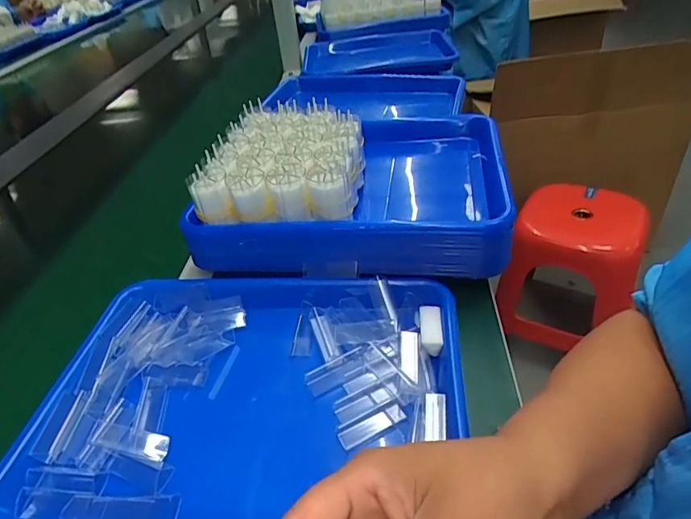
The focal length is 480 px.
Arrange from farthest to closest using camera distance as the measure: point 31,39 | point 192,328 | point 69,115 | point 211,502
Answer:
point 31,39
point 69,115
point 192,328
point 211,502

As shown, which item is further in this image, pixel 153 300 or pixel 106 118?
pixel 106 118

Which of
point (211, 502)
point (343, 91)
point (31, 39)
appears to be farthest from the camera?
point (31, 39)

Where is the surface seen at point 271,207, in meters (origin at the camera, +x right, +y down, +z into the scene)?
(-0.072, -0.051, 0.469)

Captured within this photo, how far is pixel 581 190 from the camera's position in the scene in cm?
121.7

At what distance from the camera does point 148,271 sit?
925mm

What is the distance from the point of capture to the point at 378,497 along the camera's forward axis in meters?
0.200

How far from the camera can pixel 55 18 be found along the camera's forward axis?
5.754ft

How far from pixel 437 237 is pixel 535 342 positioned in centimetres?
97.8

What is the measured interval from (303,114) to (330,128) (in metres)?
0.059

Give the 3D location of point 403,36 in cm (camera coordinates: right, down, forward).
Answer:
(14.5, -56.2, 120.5)

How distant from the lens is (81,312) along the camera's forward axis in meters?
0.965

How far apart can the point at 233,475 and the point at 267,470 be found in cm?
2.9

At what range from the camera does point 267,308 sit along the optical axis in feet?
1.558

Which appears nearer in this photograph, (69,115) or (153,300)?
(153,300)

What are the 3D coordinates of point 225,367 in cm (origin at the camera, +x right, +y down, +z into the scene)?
(-11.0, 9.9, 43.6)

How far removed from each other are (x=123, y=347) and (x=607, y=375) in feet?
1.277

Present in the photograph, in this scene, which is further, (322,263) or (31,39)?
(31,39)

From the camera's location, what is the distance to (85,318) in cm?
96.8

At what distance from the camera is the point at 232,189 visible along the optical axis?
46.0 cm

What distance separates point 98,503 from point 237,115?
41.6 cm

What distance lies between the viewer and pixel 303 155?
0.496 metres

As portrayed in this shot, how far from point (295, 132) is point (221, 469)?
355mm
